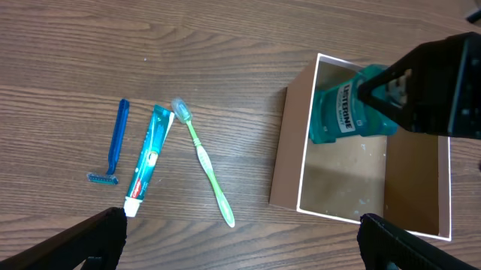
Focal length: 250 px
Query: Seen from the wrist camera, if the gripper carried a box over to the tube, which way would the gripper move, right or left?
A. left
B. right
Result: A
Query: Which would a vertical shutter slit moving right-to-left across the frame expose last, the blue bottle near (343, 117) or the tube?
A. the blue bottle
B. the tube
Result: B
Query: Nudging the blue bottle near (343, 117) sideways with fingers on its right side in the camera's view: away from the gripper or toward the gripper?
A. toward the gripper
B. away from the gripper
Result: A
